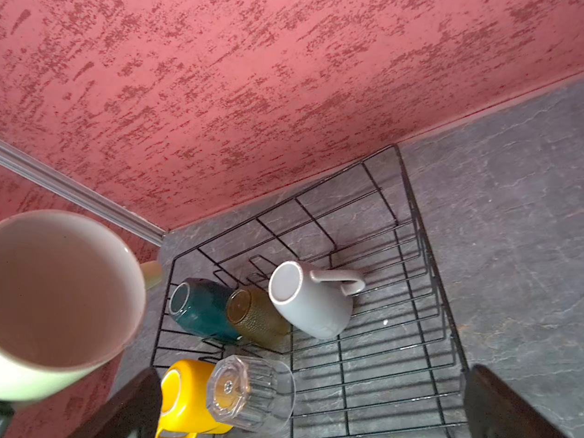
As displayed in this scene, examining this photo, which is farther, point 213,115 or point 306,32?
point 213,115

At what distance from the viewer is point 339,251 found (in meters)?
0.521

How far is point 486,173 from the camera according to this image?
42.6 centimetres

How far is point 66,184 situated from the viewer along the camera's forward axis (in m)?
0.787

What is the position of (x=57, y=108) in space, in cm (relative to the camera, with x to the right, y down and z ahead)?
(-43.5, -19.2, 59.7)

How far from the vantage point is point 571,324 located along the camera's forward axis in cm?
30.3

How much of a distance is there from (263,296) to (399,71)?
1.217ft

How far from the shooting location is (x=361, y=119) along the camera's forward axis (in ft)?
1.758

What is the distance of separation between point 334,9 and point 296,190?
33.2 cm

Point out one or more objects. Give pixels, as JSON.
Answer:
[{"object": "cream mug", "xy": [23, 304]}]

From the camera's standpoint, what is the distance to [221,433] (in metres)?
0.464

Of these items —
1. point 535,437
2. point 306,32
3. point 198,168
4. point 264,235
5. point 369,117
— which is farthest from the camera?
point 198,168

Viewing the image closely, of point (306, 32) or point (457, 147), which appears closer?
point (306, 32)

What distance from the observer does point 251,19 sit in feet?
1.371

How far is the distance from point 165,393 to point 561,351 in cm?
46.6

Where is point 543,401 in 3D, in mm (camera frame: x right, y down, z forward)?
(243, 164, 292)

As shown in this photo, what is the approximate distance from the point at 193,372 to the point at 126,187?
533 mm

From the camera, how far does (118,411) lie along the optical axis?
3.14 inches
